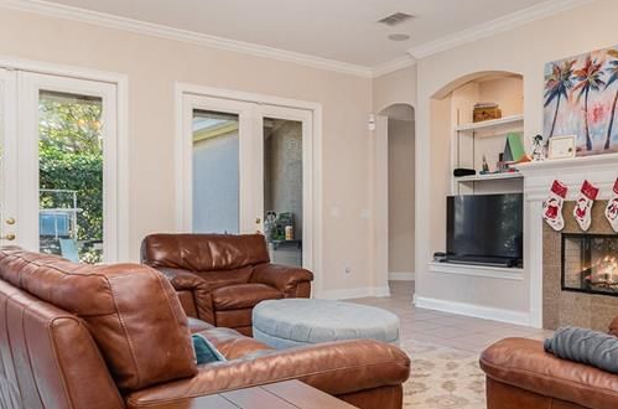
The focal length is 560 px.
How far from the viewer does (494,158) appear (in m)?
6.25

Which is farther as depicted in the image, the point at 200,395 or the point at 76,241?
the point at 76,241

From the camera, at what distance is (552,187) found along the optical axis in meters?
4.77

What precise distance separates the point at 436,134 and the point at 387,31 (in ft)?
4.28

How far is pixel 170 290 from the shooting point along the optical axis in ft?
5.55

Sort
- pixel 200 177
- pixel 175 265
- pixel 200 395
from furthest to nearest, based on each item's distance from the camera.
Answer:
pixel 200 177, pixel 175 265, pixel 200 395

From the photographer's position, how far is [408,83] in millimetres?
6881

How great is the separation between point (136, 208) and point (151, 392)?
4.69 meters

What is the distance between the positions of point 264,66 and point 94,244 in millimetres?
2680

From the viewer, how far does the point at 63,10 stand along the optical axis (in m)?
5.73

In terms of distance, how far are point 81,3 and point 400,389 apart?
4.92 metres

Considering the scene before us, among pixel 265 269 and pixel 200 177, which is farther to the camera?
pixel 200 177

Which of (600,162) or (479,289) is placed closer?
(600,162)

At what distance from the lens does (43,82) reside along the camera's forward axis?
5.73 meters

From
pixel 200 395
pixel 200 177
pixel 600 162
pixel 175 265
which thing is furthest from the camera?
pixel 200 177

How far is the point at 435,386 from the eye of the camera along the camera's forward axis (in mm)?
3406

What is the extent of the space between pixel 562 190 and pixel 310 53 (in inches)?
139

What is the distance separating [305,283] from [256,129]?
233 centimetres

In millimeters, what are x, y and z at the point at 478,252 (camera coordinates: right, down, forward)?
(1854, 519, 5860)

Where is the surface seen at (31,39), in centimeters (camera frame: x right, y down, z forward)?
(-244, -150, 568)

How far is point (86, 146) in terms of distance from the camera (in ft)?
19.4

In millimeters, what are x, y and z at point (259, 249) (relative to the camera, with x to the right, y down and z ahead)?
(-447, 453, 5833)

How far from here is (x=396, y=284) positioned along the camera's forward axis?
8.64m
